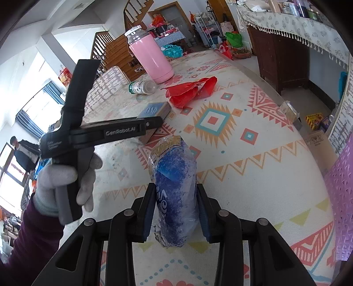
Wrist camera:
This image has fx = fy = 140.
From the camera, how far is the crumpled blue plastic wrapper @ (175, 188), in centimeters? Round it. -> Around 9cm
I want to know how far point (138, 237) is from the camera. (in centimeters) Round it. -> Around 6cm
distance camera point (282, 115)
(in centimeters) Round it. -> Around 13cm
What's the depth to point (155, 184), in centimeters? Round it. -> Around 11cm
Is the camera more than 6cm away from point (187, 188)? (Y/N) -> Y
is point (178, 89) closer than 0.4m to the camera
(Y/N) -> Y
